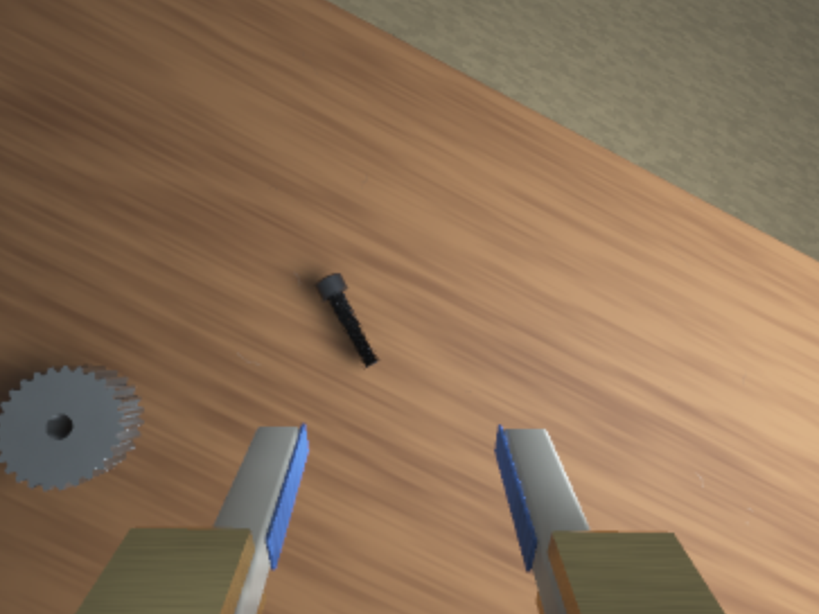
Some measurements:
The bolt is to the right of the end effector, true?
no
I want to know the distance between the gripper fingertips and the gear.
17.5 cm
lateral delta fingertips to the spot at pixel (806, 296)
right 25.3 cm
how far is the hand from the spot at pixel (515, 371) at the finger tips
13.7 cm
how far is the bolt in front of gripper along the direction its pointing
10.5 cm
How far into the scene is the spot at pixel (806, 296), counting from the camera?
25.4 cm
